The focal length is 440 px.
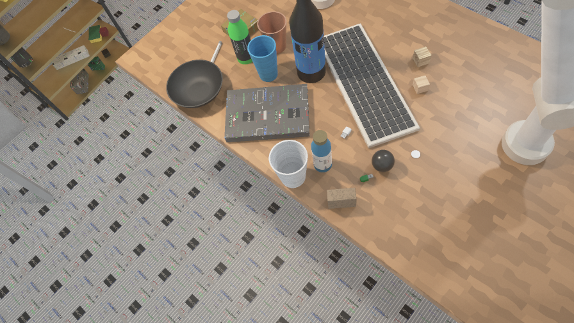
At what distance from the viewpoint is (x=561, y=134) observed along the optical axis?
3.263 ft

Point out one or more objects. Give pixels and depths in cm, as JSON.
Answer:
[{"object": "cup", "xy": [289, 162], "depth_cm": 102.4}, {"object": "bottle", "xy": [321, 151], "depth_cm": 93.5}]

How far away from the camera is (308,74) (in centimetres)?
110.6

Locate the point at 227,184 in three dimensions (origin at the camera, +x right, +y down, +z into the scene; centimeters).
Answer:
(-28.1, 11.1, 208.0)

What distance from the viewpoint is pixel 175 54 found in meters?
1.24

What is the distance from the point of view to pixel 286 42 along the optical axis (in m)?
1.19

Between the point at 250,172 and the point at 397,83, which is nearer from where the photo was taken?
the point at 397,83

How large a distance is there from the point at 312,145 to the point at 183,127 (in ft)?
4.74

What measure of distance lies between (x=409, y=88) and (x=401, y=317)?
1.03 meters

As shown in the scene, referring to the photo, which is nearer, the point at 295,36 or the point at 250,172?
the point at 295,36

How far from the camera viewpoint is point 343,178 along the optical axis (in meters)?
1.01

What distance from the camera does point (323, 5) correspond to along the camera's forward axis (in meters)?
1.23

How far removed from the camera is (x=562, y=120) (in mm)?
819

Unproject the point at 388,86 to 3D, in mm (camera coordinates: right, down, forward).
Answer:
(251, -185, 1087)

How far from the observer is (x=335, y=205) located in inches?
37.92

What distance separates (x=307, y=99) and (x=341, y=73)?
117 millimetres

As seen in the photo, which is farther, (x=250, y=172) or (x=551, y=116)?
(x=250, y=172)

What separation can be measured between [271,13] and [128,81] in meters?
1.54
